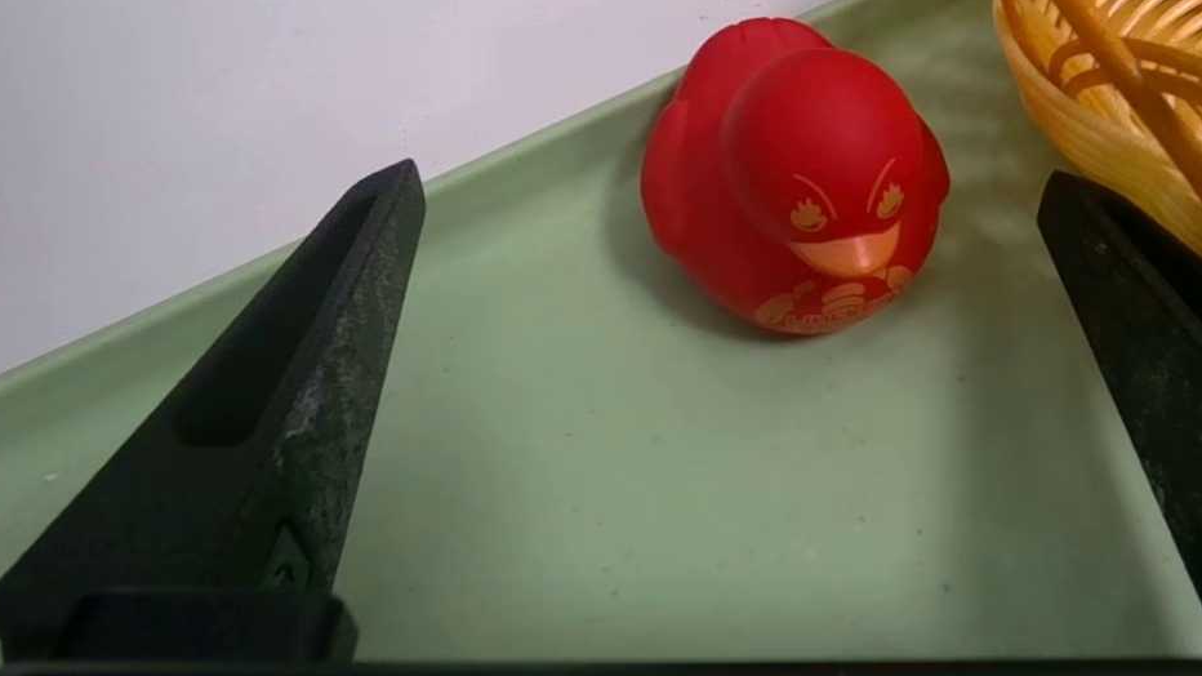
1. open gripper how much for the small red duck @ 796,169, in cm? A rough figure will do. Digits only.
4
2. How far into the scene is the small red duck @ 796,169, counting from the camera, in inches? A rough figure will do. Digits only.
4
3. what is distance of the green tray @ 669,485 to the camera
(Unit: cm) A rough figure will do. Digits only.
12
